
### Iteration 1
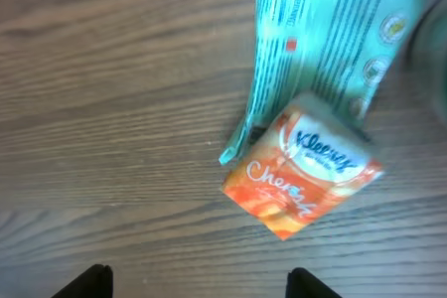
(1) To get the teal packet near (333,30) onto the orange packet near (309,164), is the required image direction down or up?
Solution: Down.

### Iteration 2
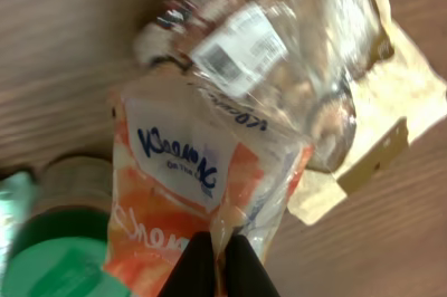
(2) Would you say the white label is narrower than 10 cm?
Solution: Yes.
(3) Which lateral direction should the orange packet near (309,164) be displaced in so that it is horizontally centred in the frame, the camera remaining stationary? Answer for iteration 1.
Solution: Left.
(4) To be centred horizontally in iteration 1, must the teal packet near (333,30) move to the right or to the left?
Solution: Left.
